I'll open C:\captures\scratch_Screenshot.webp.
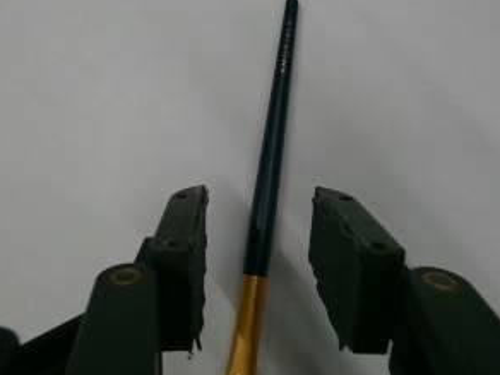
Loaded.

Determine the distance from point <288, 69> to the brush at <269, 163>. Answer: 3.8 centimetres
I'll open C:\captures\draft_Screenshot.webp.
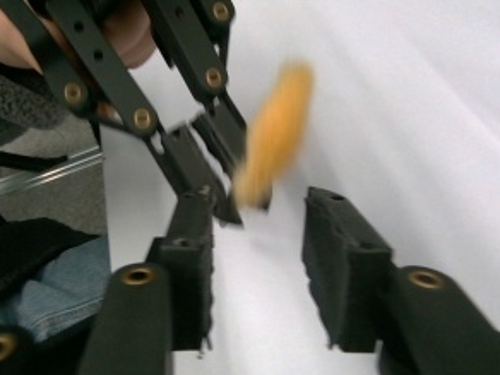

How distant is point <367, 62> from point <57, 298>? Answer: 33.9 centimetres
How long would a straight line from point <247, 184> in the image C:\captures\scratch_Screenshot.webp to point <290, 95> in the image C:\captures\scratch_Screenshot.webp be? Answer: 3.8 centimetres
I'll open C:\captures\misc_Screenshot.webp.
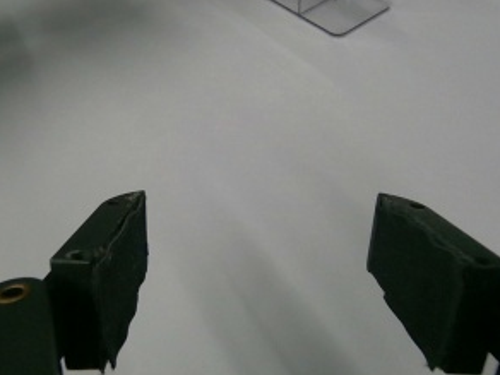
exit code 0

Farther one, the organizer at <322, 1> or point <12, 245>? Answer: the organizer at <322, 1>
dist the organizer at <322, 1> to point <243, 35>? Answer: 7.0 centimetres
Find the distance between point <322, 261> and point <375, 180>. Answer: 5.6 centimetres
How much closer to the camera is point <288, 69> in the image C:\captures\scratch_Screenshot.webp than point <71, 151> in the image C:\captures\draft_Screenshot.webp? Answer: 100.1 centimetres
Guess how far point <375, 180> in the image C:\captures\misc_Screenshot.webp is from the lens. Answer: 20.7 centimetres
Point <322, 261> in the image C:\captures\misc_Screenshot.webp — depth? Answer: 18.4 centimetres
